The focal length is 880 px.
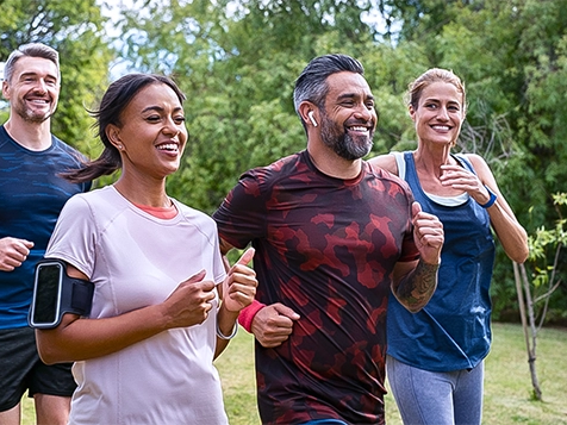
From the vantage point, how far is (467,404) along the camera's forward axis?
3.85 meters

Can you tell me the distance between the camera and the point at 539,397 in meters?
9.04

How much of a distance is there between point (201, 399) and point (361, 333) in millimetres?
668

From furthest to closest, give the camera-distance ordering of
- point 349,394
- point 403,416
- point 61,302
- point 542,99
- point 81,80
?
point 81,80, point 542,99, point 403,416, point 349,394, point 61,302

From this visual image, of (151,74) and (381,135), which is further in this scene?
(381,135)

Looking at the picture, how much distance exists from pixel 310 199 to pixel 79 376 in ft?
3.33

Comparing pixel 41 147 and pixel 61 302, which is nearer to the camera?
pixel 61 302

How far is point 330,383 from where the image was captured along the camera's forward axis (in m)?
2.94

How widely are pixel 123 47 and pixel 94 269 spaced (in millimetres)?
19932

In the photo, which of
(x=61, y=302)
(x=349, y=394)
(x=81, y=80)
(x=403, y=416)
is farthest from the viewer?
(x=81, y=80)

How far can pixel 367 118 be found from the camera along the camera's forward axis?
312 cm

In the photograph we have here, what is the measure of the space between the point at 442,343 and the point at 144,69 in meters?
17.7

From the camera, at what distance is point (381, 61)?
1559 centimetres

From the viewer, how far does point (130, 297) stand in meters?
2.47

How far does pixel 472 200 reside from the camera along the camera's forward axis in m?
3.84

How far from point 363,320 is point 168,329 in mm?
807

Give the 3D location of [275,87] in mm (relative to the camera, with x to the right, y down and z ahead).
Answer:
(-156, -2496, 17515)

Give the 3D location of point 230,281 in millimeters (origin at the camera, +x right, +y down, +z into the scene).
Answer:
(-161, 210, 2659)

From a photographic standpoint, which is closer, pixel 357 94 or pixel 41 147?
pixel 357 94

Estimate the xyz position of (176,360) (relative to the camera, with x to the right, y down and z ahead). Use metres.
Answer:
(-0.31, 0.43, 2.54)

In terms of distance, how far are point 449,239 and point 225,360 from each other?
7.47m

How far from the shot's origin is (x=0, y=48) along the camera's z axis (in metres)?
30.1

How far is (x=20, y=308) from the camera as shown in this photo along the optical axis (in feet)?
13.4
